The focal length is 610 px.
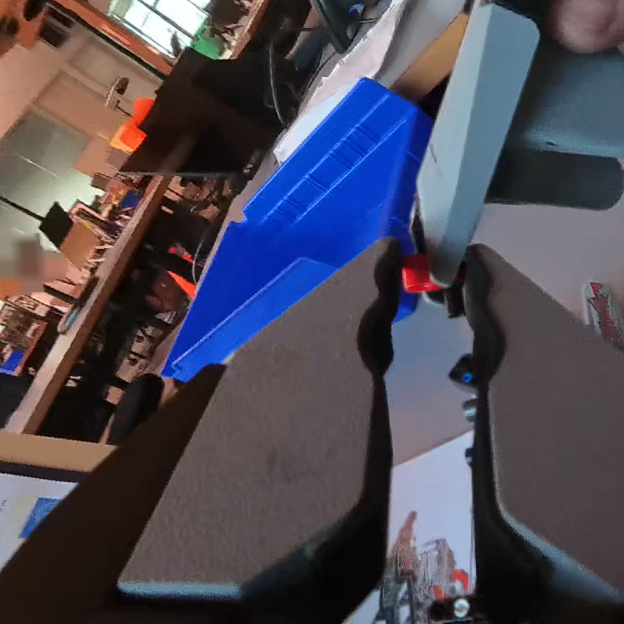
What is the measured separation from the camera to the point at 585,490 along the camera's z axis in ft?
0.228

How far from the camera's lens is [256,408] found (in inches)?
3.56

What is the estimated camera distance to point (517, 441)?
78 millimetres

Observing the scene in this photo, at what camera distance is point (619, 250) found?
0.980 ft

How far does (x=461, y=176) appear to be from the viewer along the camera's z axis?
0.135 m

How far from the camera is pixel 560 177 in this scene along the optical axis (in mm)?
169

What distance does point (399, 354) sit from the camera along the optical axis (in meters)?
0.458

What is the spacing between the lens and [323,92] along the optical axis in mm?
782
